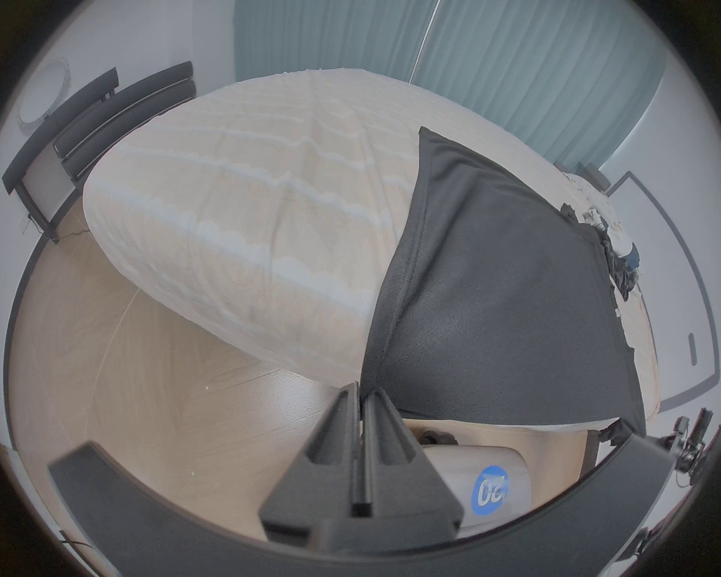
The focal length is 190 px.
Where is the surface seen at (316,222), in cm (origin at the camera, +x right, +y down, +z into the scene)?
(-3.5, -5.2, 14.8)

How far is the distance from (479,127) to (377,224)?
78.6 centimetres

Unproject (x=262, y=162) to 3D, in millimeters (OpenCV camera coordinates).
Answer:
(-103, -133, 170)

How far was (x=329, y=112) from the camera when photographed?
0.266 metres

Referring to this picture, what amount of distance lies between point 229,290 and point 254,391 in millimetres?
433

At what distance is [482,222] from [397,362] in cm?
17.1

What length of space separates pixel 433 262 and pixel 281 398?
1.624 ft

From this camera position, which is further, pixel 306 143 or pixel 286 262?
pixel 306 143

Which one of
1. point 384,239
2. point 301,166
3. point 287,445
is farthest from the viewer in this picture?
point 287,445

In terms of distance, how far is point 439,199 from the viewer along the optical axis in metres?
0.182

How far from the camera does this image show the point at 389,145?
24.2cm

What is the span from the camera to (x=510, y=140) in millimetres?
639

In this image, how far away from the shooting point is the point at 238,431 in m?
0.379

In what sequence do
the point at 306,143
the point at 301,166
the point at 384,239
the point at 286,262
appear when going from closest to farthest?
the point at 286,262
the point at 384,239
the point at 301,166
the point at 306,143

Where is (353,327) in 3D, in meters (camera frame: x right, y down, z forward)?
(-0.005, 0.026, 0.132)

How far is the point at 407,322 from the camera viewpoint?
0.452 feet

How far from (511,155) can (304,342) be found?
2.516 feet

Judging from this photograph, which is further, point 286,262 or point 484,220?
point 484,220

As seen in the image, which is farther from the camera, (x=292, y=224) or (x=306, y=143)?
(x=306, y=143)

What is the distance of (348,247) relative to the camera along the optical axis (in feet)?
0.474

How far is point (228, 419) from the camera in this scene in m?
0.386

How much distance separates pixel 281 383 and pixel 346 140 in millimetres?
537

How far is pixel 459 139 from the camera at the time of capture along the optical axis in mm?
350
